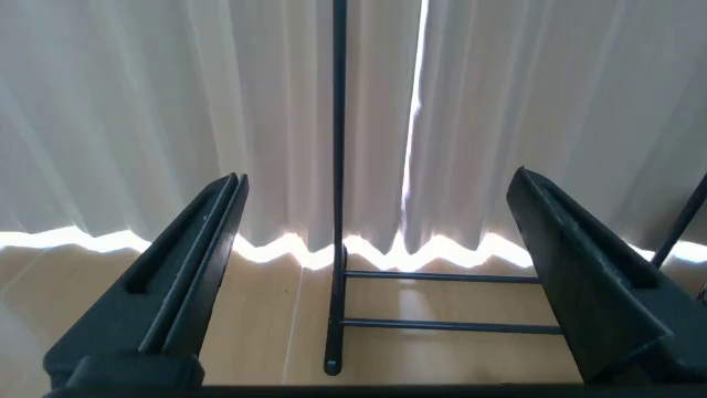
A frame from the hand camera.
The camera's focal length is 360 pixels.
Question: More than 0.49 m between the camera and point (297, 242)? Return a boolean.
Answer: true

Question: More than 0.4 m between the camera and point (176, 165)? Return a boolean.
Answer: true

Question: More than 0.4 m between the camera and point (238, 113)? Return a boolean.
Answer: true

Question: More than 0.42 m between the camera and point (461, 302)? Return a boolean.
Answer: true

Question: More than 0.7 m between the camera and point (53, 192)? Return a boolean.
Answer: true

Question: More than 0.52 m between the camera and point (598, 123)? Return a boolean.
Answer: true

